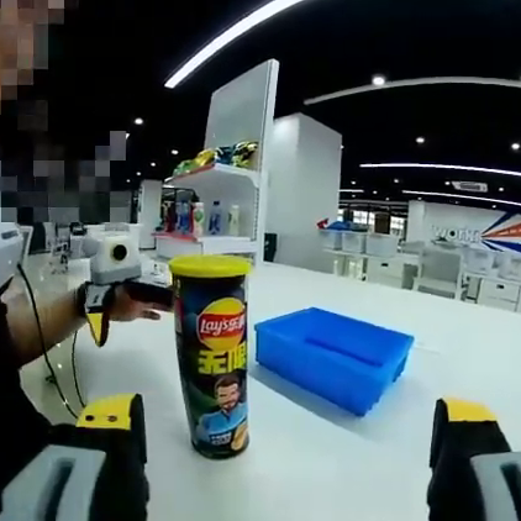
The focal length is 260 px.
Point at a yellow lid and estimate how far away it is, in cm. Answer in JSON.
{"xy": [191, 267], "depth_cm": 18.0}
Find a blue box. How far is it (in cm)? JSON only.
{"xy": [315, 357], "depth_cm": 34.7}
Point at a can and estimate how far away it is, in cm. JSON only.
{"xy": [211, 308], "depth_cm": 18.7}
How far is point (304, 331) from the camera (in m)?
0.529
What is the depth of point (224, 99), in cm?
159.5
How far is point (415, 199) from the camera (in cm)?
543.4
